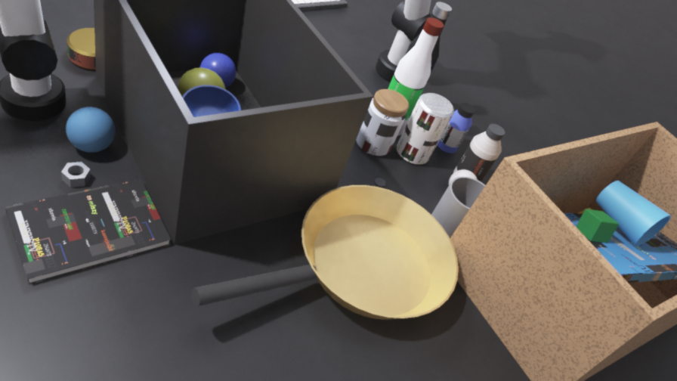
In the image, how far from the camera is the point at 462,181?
3.020 feet

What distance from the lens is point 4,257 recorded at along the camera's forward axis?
2.246 ft

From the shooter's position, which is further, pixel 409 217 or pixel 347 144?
pixel 409 217

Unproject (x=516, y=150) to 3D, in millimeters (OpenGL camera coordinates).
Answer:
(372, 84, -1161)

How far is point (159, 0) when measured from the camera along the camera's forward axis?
0.901m

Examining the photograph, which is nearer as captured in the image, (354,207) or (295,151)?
(295,151)

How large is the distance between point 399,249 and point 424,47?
352 millimetres

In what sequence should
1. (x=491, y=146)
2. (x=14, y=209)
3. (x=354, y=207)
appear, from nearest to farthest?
1. (x=14, y=209)
2. (x=354, y=207)
3. (x=491, y=146)

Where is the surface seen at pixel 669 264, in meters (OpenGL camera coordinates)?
(0.498, -0.111, -0.838)

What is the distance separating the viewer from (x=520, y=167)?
0.736 metres

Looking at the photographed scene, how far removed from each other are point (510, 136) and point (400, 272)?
50.5 cm

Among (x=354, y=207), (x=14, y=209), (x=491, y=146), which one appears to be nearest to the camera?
(x=14, y=209)

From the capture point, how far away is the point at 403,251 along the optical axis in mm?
871

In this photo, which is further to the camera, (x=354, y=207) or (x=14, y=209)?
(x=354, y=207)

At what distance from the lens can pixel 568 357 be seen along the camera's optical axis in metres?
0.715

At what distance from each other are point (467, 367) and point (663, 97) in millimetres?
1174

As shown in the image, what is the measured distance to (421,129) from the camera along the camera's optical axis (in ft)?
3.201

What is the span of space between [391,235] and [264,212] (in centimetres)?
20.8

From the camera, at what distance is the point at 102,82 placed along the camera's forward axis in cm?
92.4

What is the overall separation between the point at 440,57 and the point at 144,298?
0.932 metres

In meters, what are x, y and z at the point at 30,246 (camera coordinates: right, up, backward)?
(-0.383, -0.070, -0.691)

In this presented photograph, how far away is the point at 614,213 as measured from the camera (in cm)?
86.8

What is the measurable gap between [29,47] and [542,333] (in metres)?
0.799
